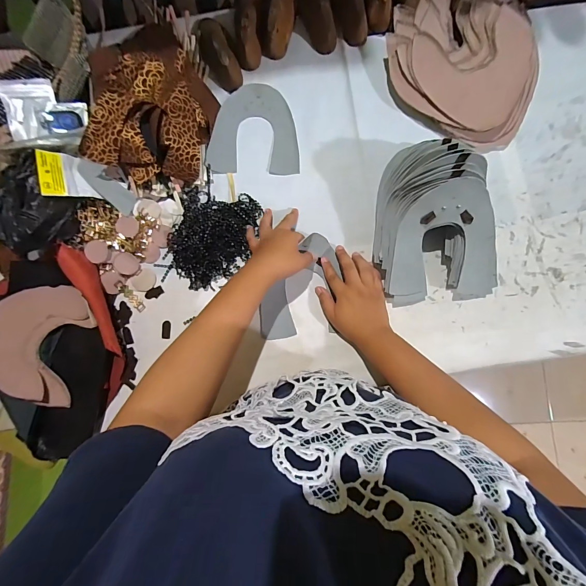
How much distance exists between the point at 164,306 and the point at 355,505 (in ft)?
1.340

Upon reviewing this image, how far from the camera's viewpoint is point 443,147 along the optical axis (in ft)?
1.265

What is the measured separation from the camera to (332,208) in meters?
0.501

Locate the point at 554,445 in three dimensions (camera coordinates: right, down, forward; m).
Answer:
(0.975, 0.568, 1.144)

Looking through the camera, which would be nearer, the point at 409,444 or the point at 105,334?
the point at 409,444

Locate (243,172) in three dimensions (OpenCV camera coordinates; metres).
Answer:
(-0.084, -0.201, 0.514)

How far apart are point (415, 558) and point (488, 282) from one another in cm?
41.1

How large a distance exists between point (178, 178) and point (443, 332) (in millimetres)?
473

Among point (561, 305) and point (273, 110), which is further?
point (273, 110)

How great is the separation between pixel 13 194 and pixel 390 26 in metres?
0.644

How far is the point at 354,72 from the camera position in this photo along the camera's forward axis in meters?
0.523

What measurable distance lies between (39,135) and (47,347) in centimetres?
32.1

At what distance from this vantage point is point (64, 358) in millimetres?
464

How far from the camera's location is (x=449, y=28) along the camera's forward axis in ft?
1.632

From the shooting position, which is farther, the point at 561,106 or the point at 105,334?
the point at 561,106

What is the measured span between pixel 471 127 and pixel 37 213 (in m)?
0.657

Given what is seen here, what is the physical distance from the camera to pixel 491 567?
132mm

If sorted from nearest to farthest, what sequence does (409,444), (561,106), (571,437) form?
1. (409,444)
2. (561,106)
3. (571,437)

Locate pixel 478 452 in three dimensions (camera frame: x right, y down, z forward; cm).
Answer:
(11.3, 9.7, 18.6)

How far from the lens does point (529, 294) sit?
18.30 inches

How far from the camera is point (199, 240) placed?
1.515ft

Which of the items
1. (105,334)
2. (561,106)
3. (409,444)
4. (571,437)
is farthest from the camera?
(571,437)

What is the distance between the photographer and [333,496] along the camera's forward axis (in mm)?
168
